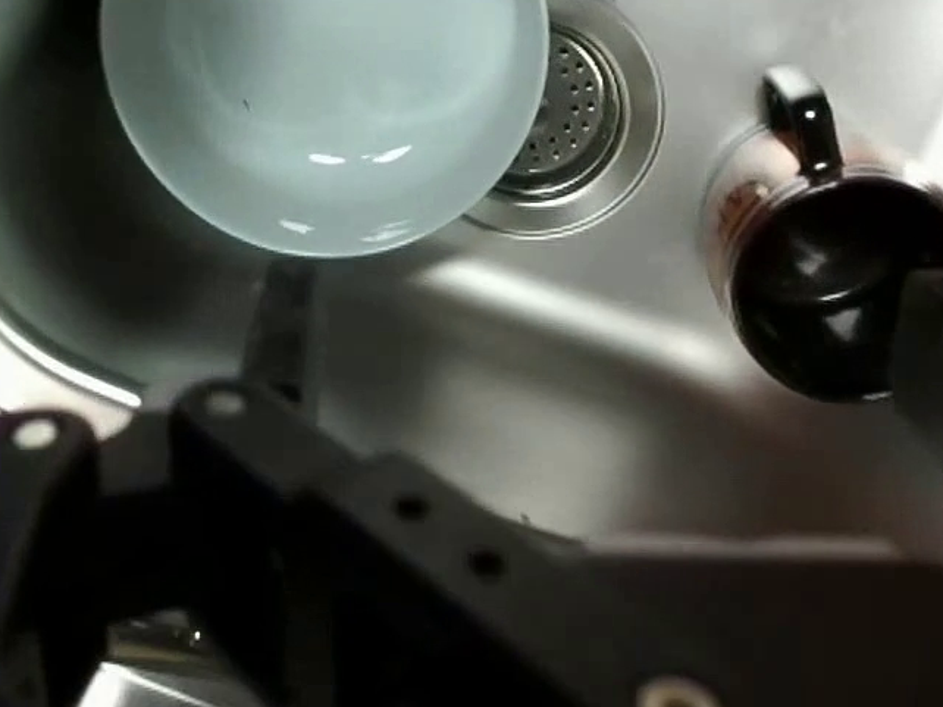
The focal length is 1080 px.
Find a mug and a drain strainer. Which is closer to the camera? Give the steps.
Mug: pixel (830, 222), depth ~ 39.9 cm
Drain strainer: pixel (563, 156), depth ~ 50.4 cm
Depths: 39.9 < 50.4
Closer to the camera: mug
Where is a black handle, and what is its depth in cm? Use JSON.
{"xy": [798, 112], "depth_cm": 40.2}
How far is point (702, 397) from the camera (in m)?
0.527
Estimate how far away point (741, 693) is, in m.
0.072
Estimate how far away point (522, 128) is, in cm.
44.0
